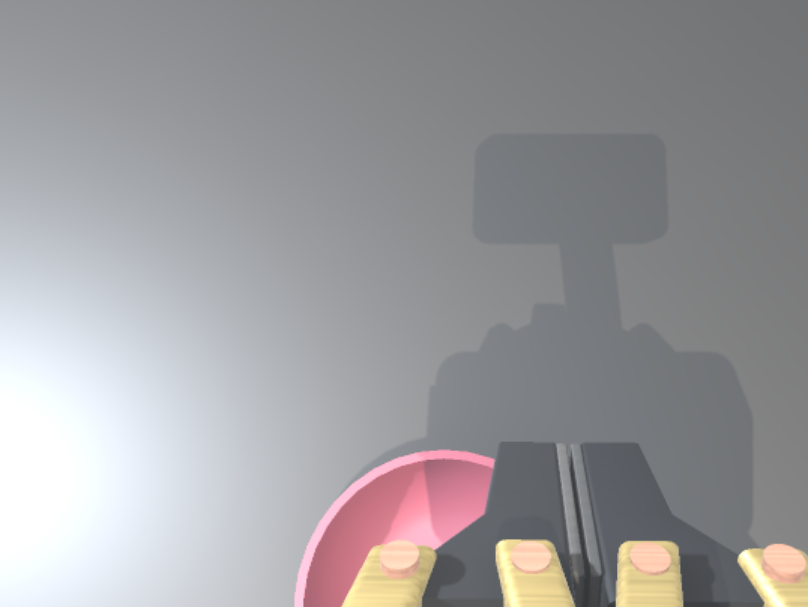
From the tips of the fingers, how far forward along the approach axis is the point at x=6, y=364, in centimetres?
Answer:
I'd say 18 cm.
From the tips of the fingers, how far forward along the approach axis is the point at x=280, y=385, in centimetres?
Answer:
I'd say 17 cm.
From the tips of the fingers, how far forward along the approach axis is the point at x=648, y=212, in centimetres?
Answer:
I'd say 23 cm.
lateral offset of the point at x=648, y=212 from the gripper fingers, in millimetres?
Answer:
About 59 mm right, I think.
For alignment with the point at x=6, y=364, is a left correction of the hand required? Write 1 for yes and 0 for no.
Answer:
1
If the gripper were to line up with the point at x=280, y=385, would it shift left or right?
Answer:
Looks like left.
